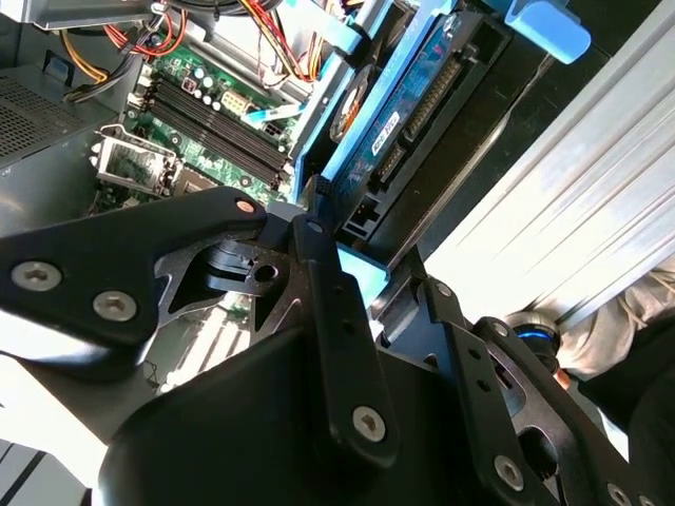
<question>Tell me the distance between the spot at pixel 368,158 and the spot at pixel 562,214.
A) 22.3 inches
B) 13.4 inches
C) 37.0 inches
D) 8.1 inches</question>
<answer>B</answer>
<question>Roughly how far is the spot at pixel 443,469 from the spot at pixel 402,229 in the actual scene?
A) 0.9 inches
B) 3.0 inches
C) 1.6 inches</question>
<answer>B</answer>
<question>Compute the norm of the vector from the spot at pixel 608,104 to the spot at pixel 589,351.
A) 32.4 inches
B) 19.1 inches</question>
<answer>B</answer>
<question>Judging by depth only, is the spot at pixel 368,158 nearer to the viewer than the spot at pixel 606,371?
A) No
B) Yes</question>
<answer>B</answer>
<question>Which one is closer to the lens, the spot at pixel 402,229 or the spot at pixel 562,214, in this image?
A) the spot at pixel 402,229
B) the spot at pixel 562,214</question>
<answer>A</answer>
